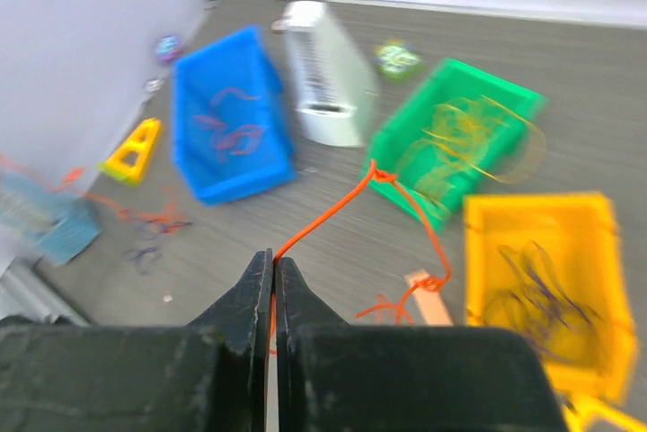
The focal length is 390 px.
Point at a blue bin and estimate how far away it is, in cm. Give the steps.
Position in the image: (227, 72)
Edge pixels: (212, 45), (242, 197)
Apparent span = √((242 - 212)² + (197 - 45)²) = 155 px
Actual span ≈ 25.2 cm
Depth = focal length · actual span / apparent span = 390 · 25.2 / 155 = 63.4 cm
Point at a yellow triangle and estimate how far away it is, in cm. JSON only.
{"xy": [137, 146], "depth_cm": 74.7}
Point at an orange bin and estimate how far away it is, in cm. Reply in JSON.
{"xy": [563, 225], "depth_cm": 40.9}
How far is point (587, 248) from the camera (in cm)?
37.8
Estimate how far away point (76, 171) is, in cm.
81.6
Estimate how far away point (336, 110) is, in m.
0.540
